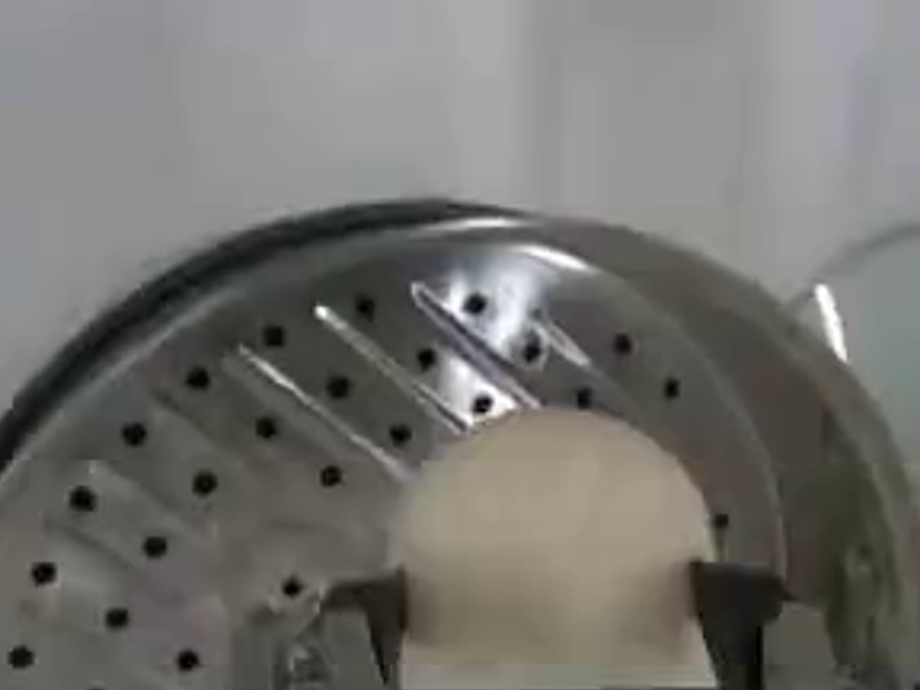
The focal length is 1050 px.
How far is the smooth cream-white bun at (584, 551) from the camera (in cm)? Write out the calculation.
True size ≈ 6.5 cm
Opposite edges: (391, 551), (717, 551)
Size in pixels = 717 − 391 = 326 px
Distance = focal length × true size ÷ size in pixels = 1050 × 6.5 ÷ 326 = 20.9 cm
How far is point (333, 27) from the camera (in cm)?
44.3
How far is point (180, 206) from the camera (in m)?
0.429
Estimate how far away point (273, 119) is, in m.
0.438
